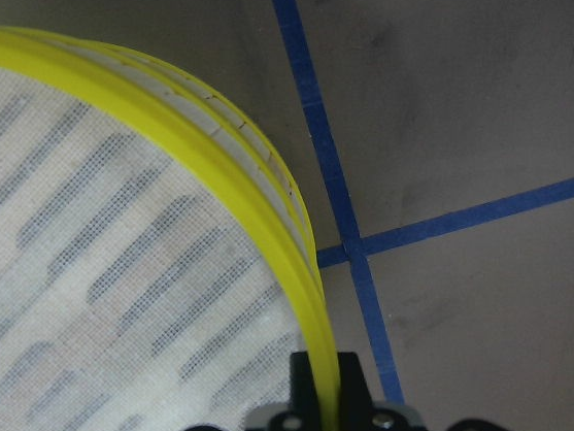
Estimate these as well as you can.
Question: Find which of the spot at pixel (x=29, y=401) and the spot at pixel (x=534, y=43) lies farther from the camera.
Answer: The spot at pixel (x=534, y=43)

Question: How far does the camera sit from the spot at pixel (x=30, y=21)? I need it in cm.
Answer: ~21.5cm

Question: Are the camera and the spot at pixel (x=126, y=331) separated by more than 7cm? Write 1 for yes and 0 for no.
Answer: 1

